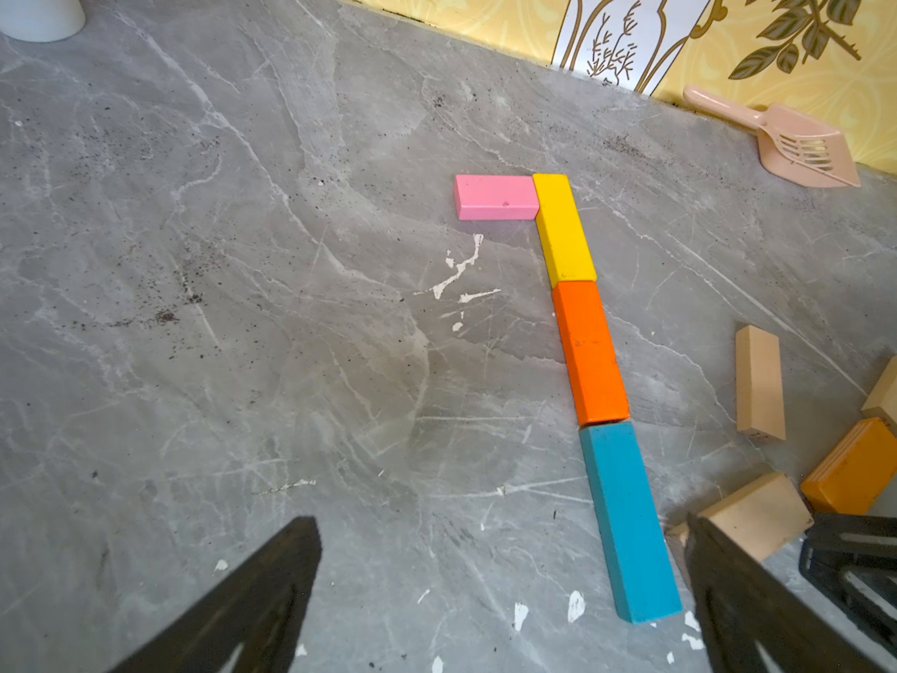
side-to-side offset of the tan block seen at [758, 377] from fingertips
[a] right 0.18 m
[b] left 0.18 m
Answer: a
side-to-side offset of the orange block seen at [601, 405] from fingertips
[a] left 0.06 m
[b] right 0.06 m
Answer: b
side-to-side offset of the yellow wooden bar seen at [568, 258] from fingertips
[a] right 0.05 m
[b] left 0.05 m
Answer: a
What is the forward (approach-axis) distance from the jaw tips to the tan block seen at [758, 377]?
[a] 0.02 m
[b] 0.03 m
[c] 0.16 m
[d] 0.07 m
Answer: c
How far does the arm still need to advance before the fingertips are even with the pink bar seen at [489, 197]?
[a] 0.22 m
[b] 0.41 m
Answer: a
How far away along the pointing direction is the yellow wooden bar seen at [568, 258] from the gripper fingertips?
[a] 0.20 m
[b] 0.31 m
[c] 0.12 m
Answer: a
How far away along the pointing direction is the orange block seen at [601, 405] from the gripper fingertips?
[a] 0.20 m
[b] 0.12 m
Answer: b
Please check if the fingers are aligned to the pink bar seen at [489, 197] within 0.019 m.
[a] Yes
[b] No
Answer: b
